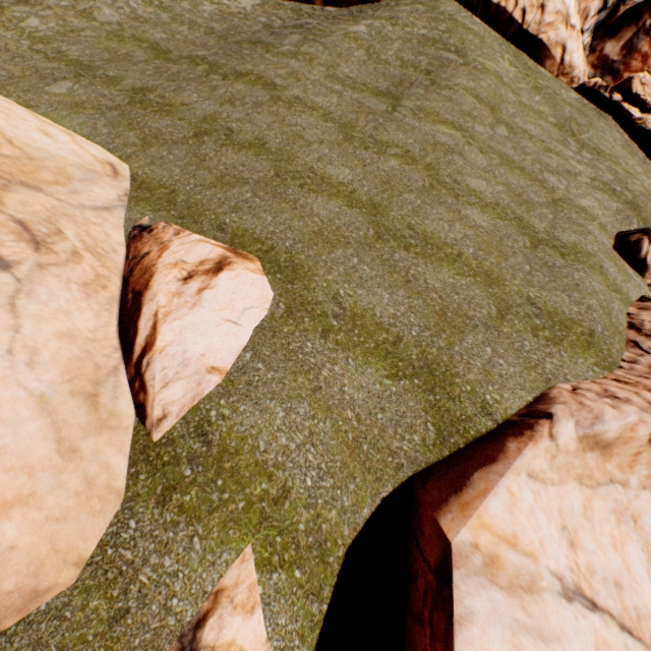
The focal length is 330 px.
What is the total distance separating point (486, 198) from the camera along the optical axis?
30.2ft

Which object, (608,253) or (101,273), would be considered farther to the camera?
(608,253)

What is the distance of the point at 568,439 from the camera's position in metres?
4.61

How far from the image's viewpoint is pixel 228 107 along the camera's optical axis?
33.2ft

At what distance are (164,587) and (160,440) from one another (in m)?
1.50

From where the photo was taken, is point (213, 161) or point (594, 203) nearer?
point (213, 161)

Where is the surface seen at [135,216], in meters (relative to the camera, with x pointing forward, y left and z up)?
(6.86, 4.00, 2.31)

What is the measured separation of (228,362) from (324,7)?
78.5 feet

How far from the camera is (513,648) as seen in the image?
111 inches

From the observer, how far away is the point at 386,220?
7680 millimetres

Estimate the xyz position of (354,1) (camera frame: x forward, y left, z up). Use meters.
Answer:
(19.02, -1.69, 18.93)

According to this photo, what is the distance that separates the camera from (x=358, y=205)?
25.7 ft

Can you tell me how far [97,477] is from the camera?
11.8 feet

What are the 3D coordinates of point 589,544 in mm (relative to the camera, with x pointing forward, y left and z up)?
(3891, -3155, -2620)

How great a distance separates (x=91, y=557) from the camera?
10.6 ft

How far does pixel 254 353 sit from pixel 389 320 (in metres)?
2.48

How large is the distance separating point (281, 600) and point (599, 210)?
45.6 ft

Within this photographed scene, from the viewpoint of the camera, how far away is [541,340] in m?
6.34

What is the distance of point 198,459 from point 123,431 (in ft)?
3.43

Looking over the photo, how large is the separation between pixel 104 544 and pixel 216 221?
18.8 ft

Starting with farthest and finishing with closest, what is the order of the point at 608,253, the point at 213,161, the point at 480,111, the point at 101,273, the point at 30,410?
the point at 480,111, the point at 608,253, the point at 213,161, the point at 101,273, the point at 30,410

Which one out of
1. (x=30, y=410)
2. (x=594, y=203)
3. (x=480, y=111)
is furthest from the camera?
(x=480, y=111)

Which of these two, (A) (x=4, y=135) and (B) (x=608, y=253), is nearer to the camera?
(A) (x=4, y=135)
